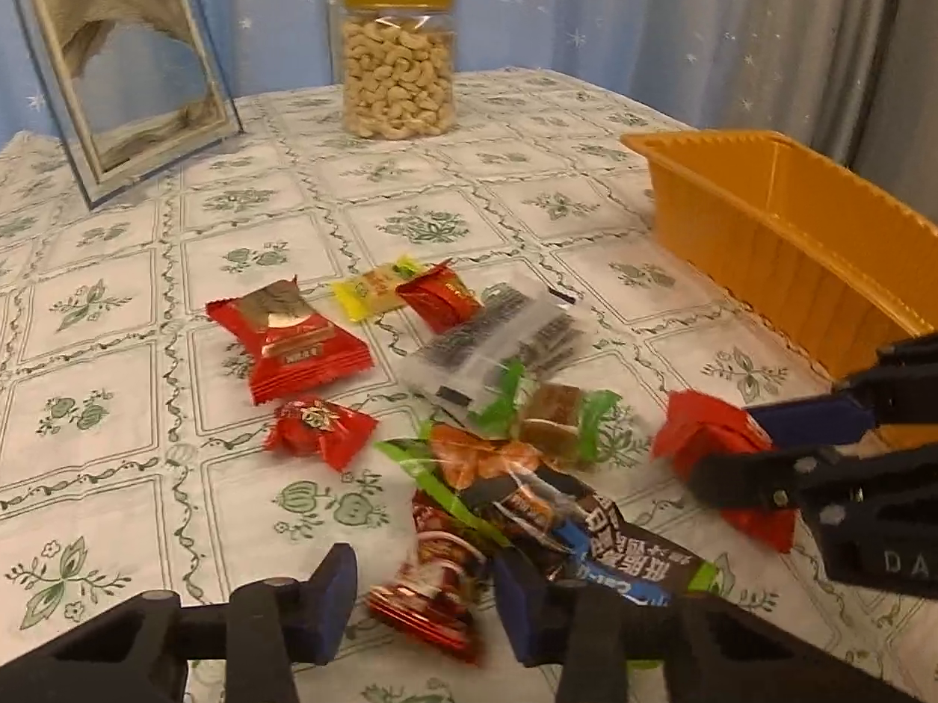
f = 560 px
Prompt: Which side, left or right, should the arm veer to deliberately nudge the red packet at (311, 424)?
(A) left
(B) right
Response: (A) left

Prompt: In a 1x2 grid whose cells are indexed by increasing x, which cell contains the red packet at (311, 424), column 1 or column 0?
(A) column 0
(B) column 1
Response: (A) column 0

